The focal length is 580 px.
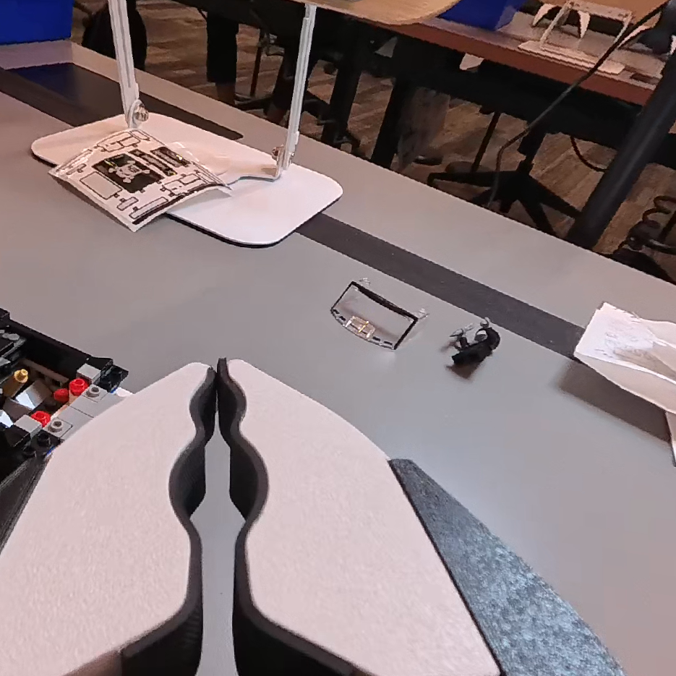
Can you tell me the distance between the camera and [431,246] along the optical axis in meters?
0.487

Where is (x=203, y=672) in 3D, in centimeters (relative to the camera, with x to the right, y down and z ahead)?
(-4.3, 10.7, 17.1)

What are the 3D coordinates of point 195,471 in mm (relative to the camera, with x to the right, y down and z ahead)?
(-25, 23, 97)

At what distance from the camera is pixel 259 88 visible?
3.363 meters

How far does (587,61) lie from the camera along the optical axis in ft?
5.087

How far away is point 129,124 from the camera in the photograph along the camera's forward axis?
1.641 feet

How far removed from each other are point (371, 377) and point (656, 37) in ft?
1.253

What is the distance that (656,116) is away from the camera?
53.1cm

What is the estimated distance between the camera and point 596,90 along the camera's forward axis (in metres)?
1.485

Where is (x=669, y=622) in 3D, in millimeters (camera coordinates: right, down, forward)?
(127, 114, 249)

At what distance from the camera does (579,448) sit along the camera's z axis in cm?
32.6

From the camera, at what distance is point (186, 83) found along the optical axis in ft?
10.798

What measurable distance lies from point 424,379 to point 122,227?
223mm

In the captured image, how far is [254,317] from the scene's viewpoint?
0.343 m
